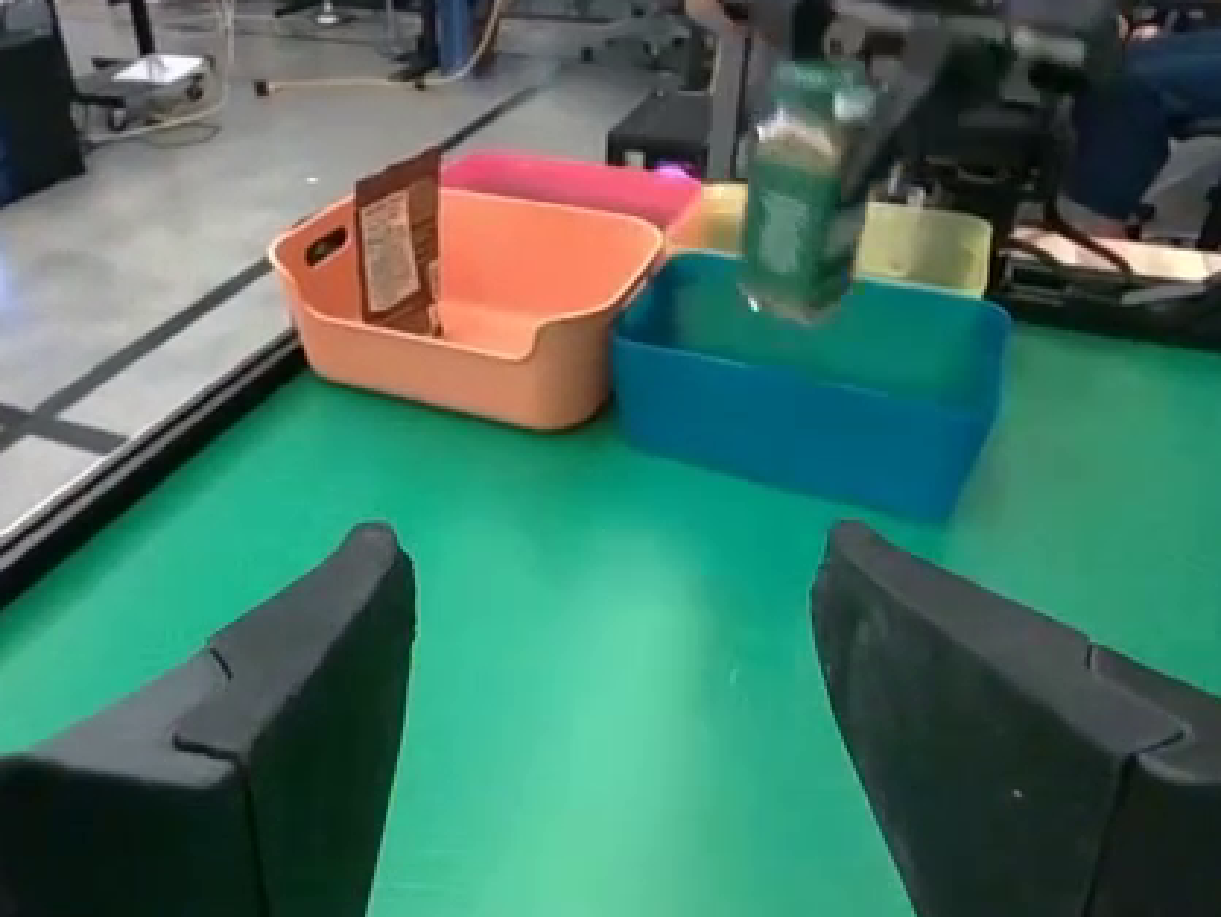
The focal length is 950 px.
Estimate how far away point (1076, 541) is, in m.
0.459
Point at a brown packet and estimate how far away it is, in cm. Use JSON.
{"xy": [401, 194], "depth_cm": 54.4}
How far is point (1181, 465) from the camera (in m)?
0.513
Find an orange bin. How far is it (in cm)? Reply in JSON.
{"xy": [544, 264], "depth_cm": 62.1}
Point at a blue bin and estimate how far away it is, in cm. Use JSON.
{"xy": [842, 410], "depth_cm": 45.6}
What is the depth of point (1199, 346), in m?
0.626
